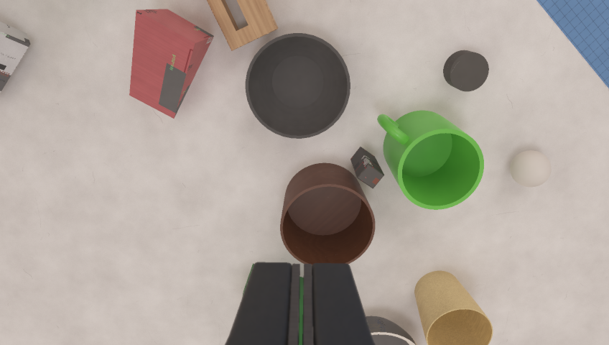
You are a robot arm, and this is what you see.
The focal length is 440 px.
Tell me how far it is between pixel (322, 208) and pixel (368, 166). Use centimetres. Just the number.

10

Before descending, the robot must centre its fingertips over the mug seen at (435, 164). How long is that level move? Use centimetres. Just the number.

15

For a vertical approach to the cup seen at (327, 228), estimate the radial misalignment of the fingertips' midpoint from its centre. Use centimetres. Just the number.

14

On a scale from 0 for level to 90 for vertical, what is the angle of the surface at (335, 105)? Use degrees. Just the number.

64

